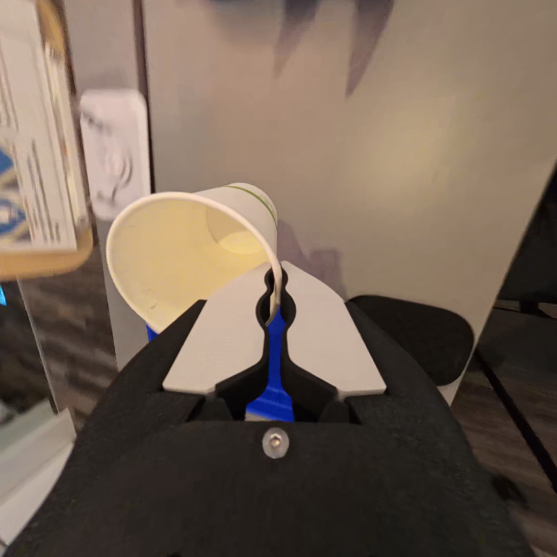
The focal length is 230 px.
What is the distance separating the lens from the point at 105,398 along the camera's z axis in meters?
0.060

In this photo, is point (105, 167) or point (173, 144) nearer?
point (173, 144)

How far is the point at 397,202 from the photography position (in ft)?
1.061

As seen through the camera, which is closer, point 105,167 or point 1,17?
point 1,17

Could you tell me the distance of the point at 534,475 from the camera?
3.471 feet

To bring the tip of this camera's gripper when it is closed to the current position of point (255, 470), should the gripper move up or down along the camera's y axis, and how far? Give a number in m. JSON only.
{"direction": "down", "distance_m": 0.045}

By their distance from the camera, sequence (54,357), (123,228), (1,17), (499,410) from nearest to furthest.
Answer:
1. (123,228)
2. (1,17)
3. (499,410)
4. (54,357)

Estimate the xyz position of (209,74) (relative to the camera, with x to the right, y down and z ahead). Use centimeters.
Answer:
(-10.6, -31.4, 36.0)

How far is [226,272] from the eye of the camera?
0.175 m

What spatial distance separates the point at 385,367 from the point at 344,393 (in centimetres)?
1.6

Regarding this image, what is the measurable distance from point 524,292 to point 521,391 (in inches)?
35.96

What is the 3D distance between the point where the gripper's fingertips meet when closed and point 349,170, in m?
0.259

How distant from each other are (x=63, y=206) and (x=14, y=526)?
10.782 ft

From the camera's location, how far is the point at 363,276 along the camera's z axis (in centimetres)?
36.6

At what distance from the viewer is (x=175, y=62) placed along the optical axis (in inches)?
14.66

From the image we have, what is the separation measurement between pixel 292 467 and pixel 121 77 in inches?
23.70

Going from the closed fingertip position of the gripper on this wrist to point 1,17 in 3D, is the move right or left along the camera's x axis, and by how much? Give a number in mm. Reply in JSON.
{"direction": "left", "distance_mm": 298}

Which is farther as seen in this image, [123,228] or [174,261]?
[174,261]

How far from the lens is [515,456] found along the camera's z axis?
3.492 ft

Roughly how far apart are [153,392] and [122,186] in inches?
21.31

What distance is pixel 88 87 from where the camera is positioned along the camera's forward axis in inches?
17.30

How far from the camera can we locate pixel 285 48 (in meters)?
0.317

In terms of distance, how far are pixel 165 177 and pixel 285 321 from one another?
0.447 m

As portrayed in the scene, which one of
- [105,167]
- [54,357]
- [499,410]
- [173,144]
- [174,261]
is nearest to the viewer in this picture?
[174,261]

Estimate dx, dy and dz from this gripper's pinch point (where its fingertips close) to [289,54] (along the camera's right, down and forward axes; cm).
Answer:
(1.6, -29.7, 17.4)

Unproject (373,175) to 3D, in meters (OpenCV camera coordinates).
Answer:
(0.132, -0.144, 0.324)

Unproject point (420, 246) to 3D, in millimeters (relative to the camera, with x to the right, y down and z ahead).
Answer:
(200, -45, 328)
